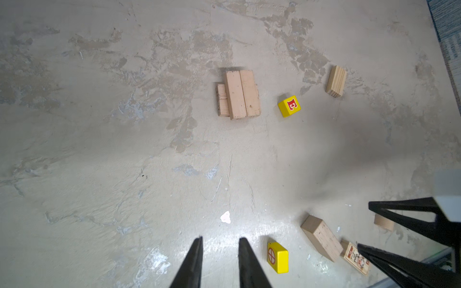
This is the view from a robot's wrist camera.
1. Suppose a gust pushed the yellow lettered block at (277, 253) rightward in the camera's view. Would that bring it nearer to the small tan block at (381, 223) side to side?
Yes
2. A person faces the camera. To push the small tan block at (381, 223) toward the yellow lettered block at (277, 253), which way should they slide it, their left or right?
Right
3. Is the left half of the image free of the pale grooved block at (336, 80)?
Yes
